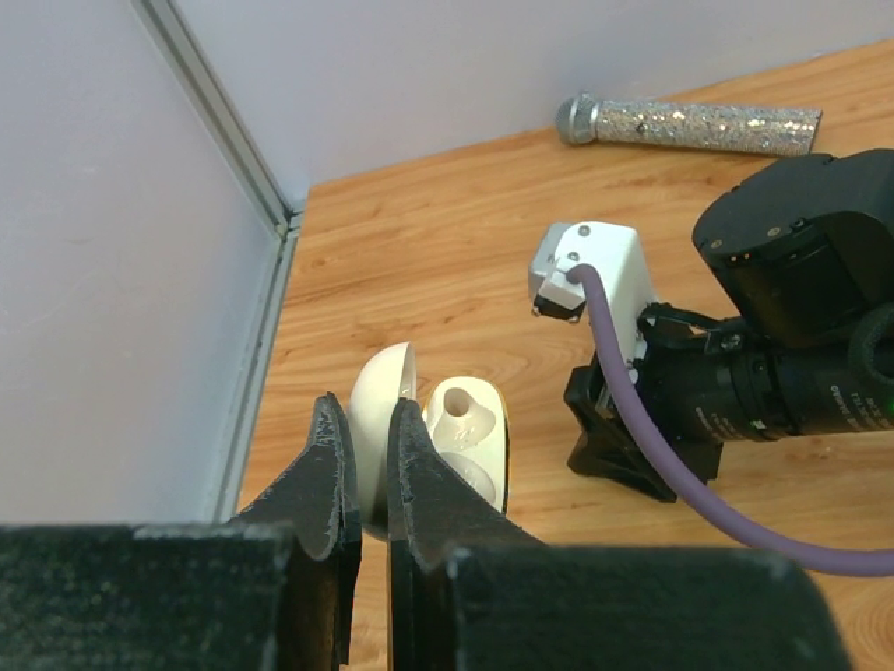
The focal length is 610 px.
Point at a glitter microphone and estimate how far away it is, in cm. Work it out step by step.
Location: (694, 125)
Endpoints: (556, 118), (815, 132)
Span in pixels = √((815 - 556)² + (132 - 118)²) = 259 px
Physical span ≈ 22.6 cm
Depth = focal length · physical span / span in pixels = 610 · 22.6 / 259 = 53.2 cm
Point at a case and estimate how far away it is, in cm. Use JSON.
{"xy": [467, 435], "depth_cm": 15.9}
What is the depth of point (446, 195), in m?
0.659
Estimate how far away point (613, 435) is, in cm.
33.4
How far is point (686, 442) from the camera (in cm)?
31.2
